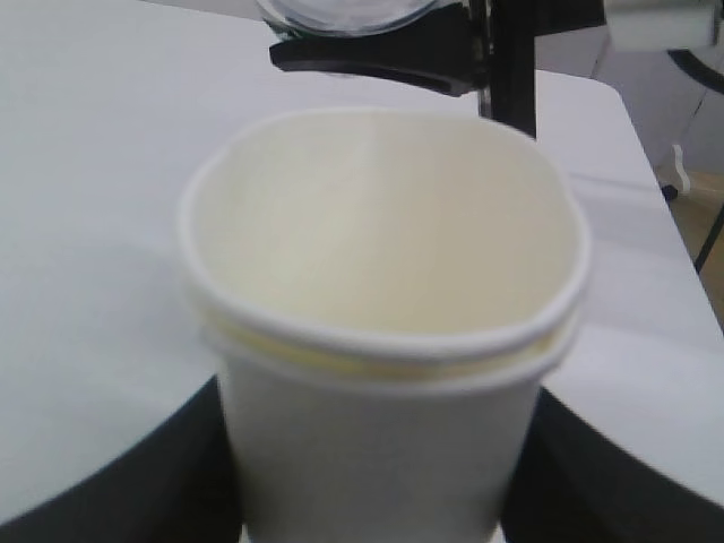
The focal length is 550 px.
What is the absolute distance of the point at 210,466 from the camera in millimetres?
82

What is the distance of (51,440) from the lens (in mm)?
186

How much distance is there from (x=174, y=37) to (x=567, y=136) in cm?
34.0

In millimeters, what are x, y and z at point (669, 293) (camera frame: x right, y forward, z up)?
(154, 281, -20)

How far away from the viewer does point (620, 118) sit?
455mm

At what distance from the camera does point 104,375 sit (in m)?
0.208

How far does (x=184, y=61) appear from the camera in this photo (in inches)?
17.80

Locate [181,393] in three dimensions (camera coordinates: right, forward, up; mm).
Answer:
(-66, 205, -51)

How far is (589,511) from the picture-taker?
2.61 inches

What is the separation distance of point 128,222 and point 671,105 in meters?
1.488

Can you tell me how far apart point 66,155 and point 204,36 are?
227mm

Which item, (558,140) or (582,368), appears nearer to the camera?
(582,368)

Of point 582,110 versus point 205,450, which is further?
point 582,110

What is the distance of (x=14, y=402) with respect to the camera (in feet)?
0.641

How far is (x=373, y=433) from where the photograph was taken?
6.9 centimetres

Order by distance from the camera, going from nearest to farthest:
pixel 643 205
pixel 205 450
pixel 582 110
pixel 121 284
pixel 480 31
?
pixel 205 450, pixel 480 31, pixel 121 284, pixel 643 205, pixel 582 110

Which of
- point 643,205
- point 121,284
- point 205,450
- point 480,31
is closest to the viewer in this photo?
point 205,450

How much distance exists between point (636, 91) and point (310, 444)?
1.540 metres

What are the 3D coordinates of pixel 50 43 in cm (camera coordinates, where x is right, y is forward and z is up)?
(-24.9, 44.9, 16.7)

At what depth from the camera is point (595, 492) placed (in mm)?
69

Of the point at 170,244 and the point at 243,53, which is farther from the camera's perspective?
the point at 243,53

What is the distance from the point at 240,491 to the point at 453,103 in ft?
1.291

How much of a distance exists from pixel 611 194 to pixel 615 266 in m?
0.079
